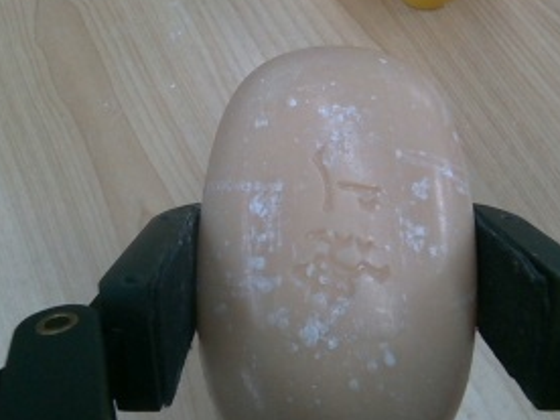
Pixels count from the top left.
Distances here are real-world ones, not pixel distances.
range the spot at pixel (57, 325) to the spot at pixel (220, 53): 16.0 centimeters
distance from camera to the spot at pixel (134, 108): 19.2 centimeters
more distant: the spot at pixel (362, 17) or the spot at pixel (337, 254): the spot at pixel (362, 17)
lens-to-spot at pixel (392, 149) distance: 8.1 centimeters
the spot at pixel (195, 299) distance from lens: 8.7 centimeters
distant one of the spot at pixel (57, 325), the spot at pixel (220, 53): the spot at pixel (220, 53)
